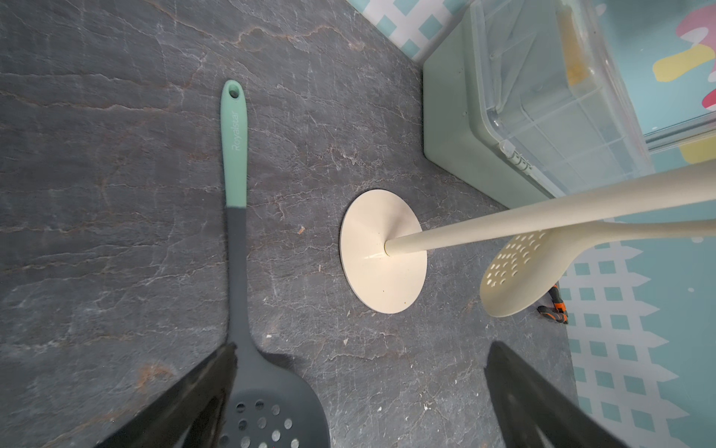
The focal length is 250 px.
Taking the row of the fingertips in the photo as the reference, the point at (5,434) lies below it.
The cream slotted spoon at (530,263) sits 7 inches from the camera.
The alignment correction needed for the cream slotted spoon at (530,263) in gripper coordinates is 5 inches to the right and 1 inch down.
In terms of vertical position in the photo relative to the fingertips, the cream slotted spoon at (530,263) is further up.
